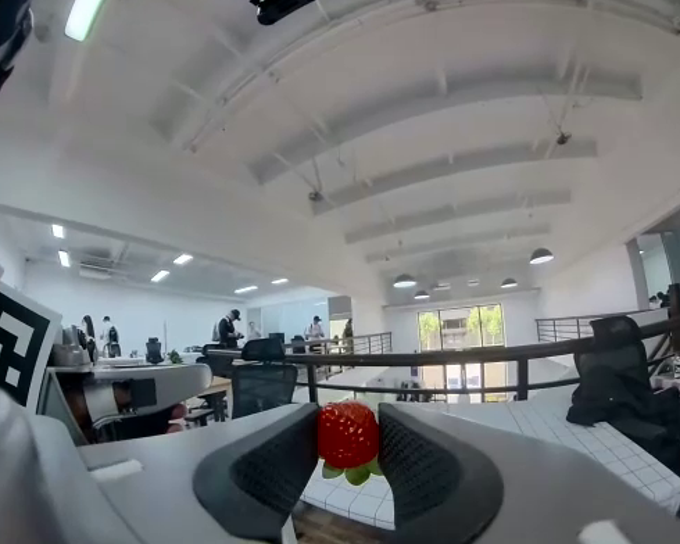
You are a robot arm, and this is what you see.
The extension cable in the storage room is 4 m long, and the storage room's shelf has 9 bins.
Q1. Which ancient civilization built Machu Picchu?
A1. The Inca

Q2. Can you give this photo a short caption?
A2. Robot gripper in a bright open office

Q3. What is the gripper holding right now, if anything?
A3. The gripper is holding a red strawberry with green leaves.

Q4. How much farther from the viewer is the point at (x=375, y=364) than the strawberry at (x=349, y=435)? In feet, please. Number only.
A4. 3.7

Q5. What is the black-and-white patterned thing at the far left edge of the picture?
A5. It looks like part of a printed square marker, like those used for tracking.

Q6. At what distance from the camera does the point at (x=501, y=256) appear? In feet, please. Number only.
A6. 17.5

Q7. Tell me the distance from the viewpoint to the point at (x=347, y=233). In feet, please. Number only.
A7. 18.1

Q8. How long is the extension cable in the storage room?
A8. 4 m

